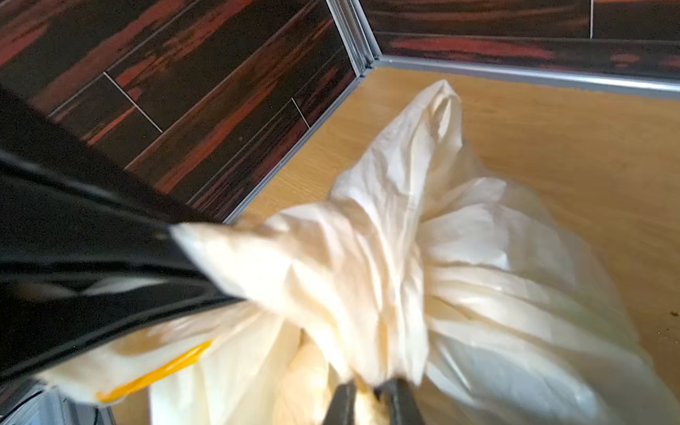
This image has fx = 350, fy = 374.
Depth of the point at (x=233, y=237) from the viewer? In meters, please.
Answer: Close to 0.095 meters.
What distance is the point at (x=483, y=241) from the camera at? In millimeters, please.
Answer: About 122 millimeters from the camera.
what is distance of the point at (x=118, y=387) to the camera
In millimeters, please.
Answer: I'd estimate 106 millimeters.
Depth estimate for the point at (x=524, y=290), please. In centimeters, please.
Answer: Its depth is about 11.2 centimeters.
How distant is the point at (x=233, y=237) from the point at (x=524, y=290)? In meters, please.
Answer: I get 0.091 meters.
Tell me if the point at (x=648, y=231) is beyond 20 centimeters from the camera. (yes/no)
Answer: yes
